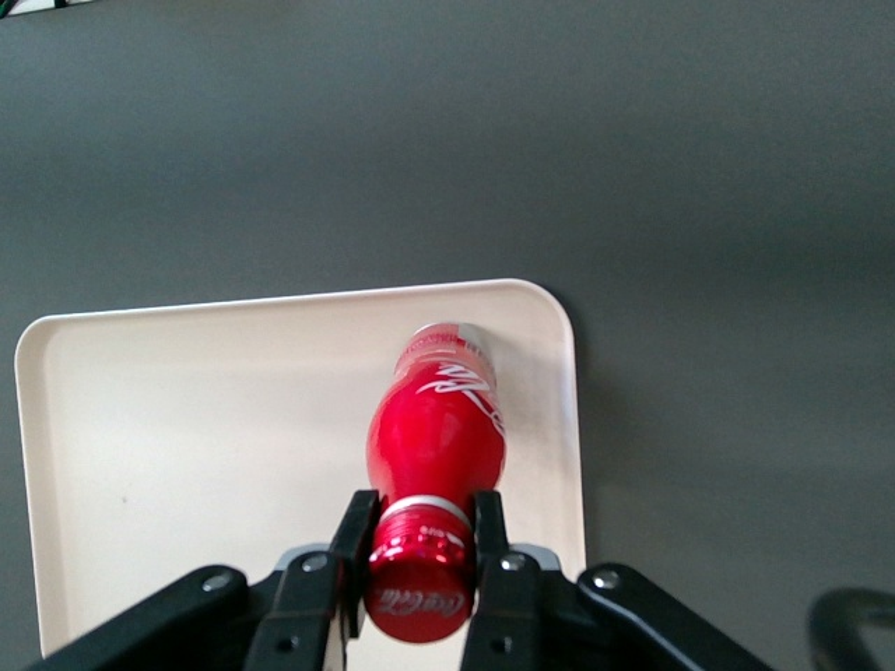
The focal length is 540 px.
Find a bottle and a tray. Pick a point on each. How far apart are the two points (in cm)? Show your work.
Bottle: at (437, 450), depth ≈ 15.3 cm
Tray: at (193, 434), depth ≈ 34.6 cm
Gap in the image plane ≈ 16.6 cm
Depth gap = 34.6 − 15.3 = 19.3 cm
Distance = √(gap in the image plane² + depth gap²) = √(16.6² + 19.3²) = 25.5 cm
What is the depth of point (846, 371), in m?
0.268
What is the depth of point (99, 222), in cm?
35.4
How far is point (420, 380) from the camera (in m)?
0.184
